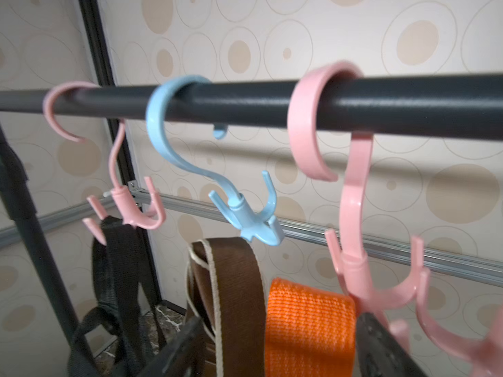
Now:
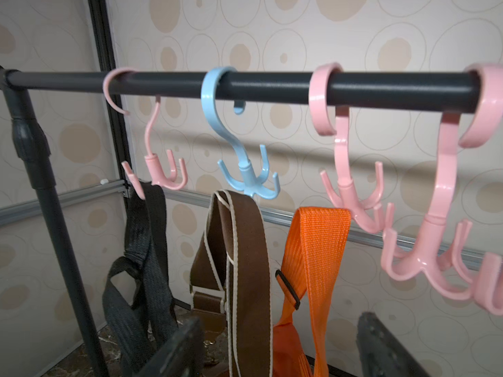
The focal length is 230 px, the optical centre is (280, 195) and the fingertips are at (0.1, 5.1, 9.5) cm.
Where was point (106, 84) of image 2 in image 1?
[48, 105]
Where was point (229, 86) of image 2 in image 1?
[191, 103]
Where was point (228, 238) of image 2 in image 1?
[209, 306]
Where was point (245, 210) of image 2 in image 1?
[234, 264]
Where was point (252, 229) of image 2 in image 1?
[243, 290]
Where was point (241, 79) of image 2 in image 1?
[207, 94]
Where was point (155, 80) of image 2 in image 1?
[108, 97]
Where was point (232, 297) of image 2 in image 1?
out of view
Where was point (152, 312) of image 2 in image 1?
[134, 369]
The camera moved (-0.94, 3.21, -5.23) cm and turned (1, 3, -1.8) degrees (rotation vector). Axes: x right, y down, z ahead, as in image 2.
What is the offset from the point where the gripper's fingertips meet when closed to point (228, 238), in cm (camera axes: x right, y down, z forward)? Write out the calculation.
Same point in image 1: (209, 306)
Lens distortion: small
Without the rotation = (209, 306) rotated by (-1, -3, 1.8) degrees = (191, 311)
Shift in y = 311 - 238 = 73 px
Pixels from centre = 311 - 195 = 116 px
Depth = (focal length * move down - pixels from centre * move ahead) / shift = (230 * 3.21 - 116 * (-5.23)) / 73 = (738.3 - (-606.68)) / 73 = 1344.98 / 73 = 18.4 cm
Right of the camera ~ -4.2 cm
Down from the camera ~ 3.2 cm
Offset = (right, down, depth) - fingertips = (-4.2, 3.2, 18.4) - (0.1, 5.1, 9.5) = (-4.3, -1.9, 8.9) cm
Between the fingers? no
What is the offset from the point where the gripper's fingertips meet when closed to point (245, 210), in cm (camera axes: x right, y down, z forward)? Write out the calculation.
Same point in image 1: (234, 264)
Lens distortion: small
Without the rotation = (234, 264) rotated by (-1, -3, 1.8) degrees = (219, 268)
Shift in y = 268 - 210 = 58 px
Pixels from centre = 268 - 195 = 73 px
Depth = (focal length * move down - pixels from centre * move ahead) / shift = (230 * 3.21 - 73 * (-5.23)) / 58 = (738.3 - (-381.79)) / 58 = 1120.09 / 58 = 19.3 cm
Right of the camera = (x - centre x) * depth / focal length = (245 - 280) * 19.3 / 230 = -2.9 cm
Down from the camera = (y - centre y) * depth / focal length = (210 - 195) * 19.3 / 230 = 1.3 cm
Offset = (right, down, depth) - fingertips = (-2.9, 1.3, 19.3) - (0.1, 5.1, 9.5) = (-3.0, -3.8, 9.8) cm
Between the fingers? no
